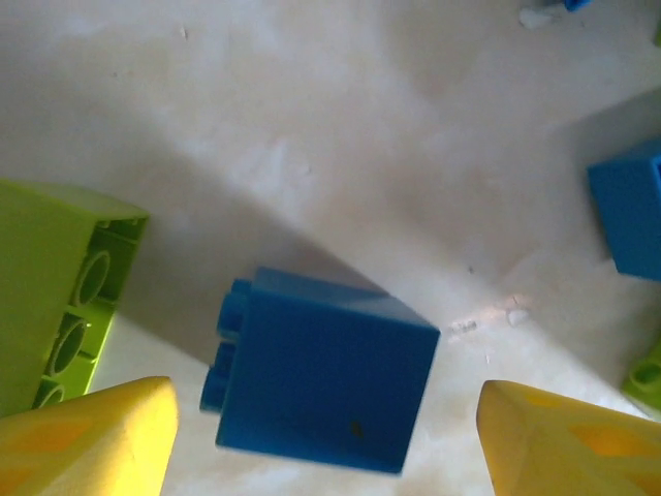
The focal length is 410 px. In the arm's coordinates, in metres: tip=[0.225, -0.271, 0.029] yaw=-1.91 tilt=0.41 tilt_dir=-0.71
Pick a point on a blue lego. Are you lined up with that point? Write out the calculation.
Blue lego: pixel (317, 374)
Where the gripper would land: (327, 399)
Error right in the picture ≈ -0.004 m
Error up in the picture ≈ 0.012 m
Picture right, in the arm's axes = (cos(yaw), sin(yaw)) = (cos(-1.91), sin(-1.91)) = (-0.333, -0.943)
Picture up, in the arm's axes = (-sin(yaw), cos(yaw)) = (0.943, -0.333)
Move = error right × picture right + error up × picture up = -0.004 × (-0.333, -0.943) + 0.012 × (0.943, -0.333) = (0.013, 0.000) m
New position = tip + move = (0.225, -0.271) + (0.013, 0.000) = (0.238, -0.271) m
Distance to move = √(0.013² + 0.000²) = 0.013 m
Lined up (within 0.02 m)? 0.013 < 0.02, so yes
